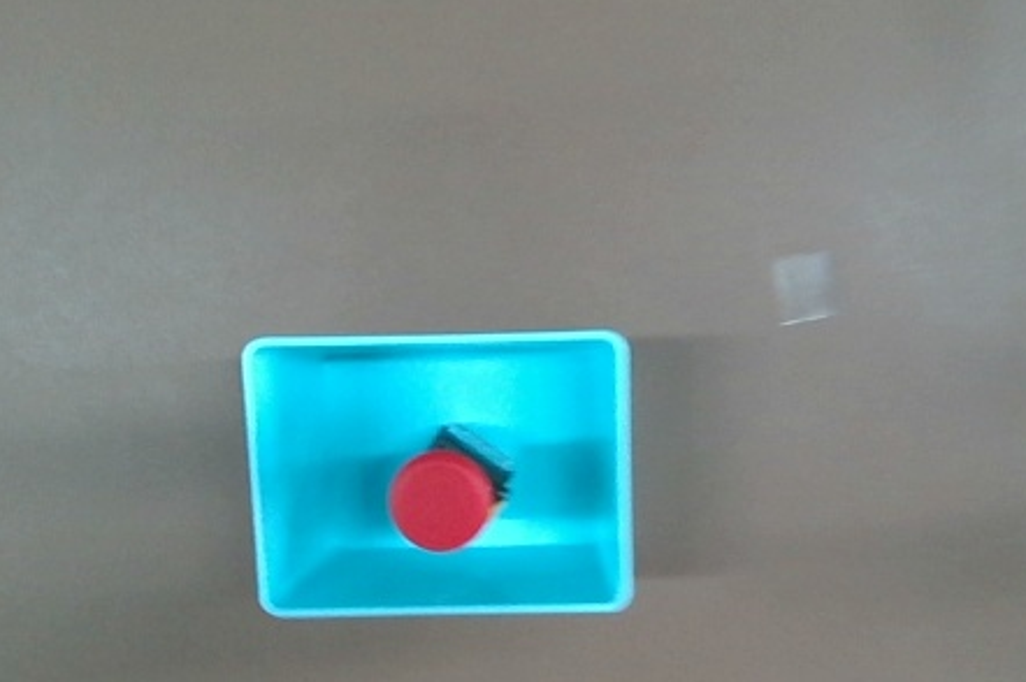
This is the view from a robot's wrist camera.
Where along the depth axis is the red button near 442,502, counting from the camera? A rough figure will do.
About 33 cm.
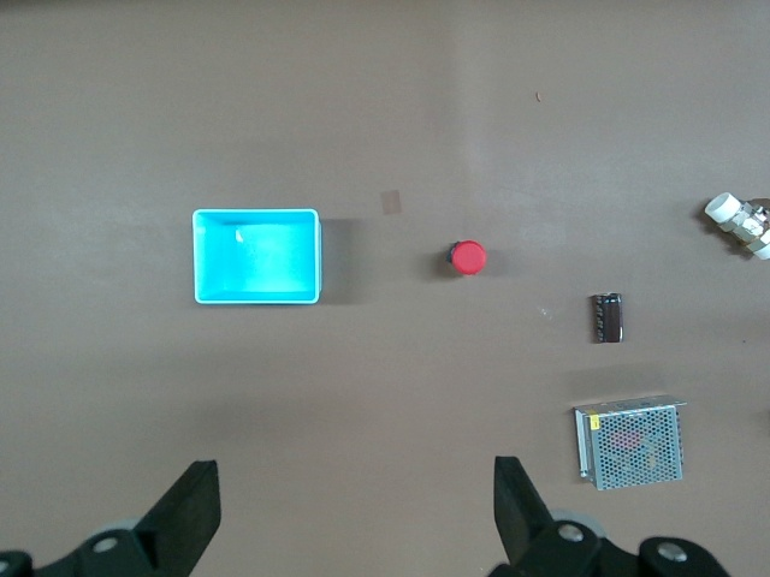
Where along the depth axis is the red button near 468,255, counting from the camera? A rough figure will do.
About 53 cm.
